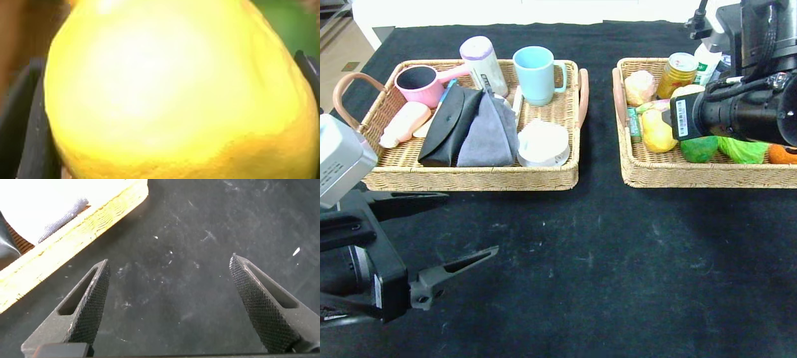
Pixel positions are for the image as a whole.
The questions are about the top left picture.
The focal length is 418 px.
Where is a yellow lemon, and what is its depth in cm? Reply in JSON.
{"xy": [178, 106], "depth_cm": 8.5}
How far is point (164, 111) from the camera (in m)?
0.09
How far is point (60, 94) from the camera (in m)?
0.10
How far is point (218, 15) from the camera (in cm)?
9.3
